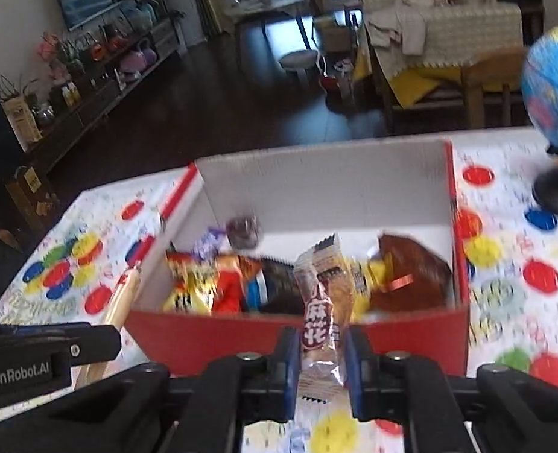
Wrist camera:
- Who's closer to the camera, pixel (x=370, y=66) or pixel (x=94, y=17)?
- Pixel (x=370, y=66)
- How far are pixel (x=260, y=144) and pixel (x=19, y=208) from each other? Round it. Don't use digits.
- One hundred thirty-nine centimetres
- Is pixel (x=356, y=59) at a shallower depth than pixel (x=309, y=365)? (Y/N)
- N
